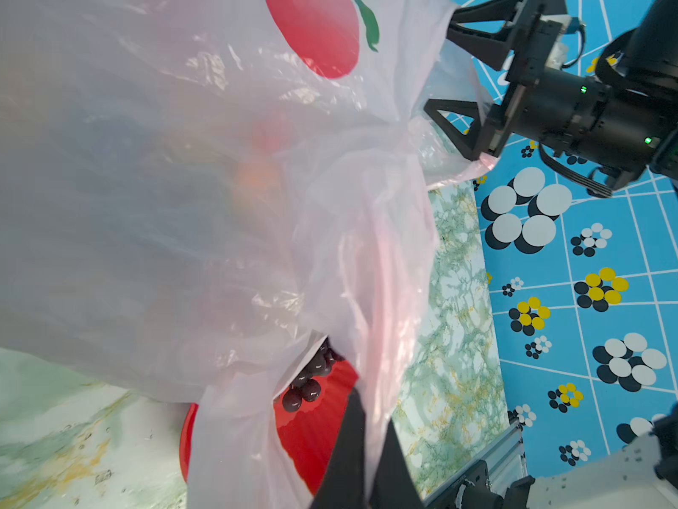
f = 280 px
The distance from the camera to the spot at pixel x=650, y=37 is 17.8 centimeters.
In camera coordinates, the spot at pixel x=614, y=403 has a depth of 58.6 centimeters.
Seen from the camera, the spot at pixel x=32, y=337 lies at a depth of 20.2 centimeters.
